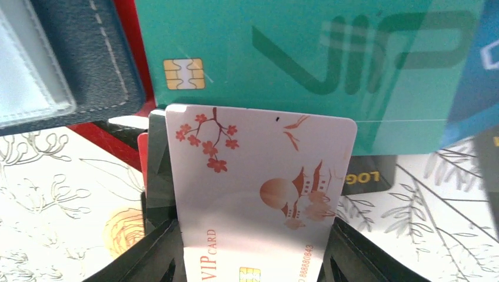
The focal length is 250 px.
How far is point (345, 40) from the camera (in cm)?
6.6
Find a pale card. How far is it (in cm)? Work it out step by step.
Pixel: (260, 160)
Opposite edges: (175, 192), (337, 201)
Apparent size = sqrt((337 - 175)^2 + (201 - 192)^2) = 162 px
Real size: about 5.4 cm
Depth = focal length * real size / apparent size = 250 * 5.4 / 162 = 8.3 cm
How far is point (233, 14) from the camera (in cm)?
6.4
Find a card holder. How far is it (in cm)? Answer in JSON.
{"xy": [37, 99], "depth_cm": 6.1}
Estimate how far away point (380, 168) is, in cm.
8.4
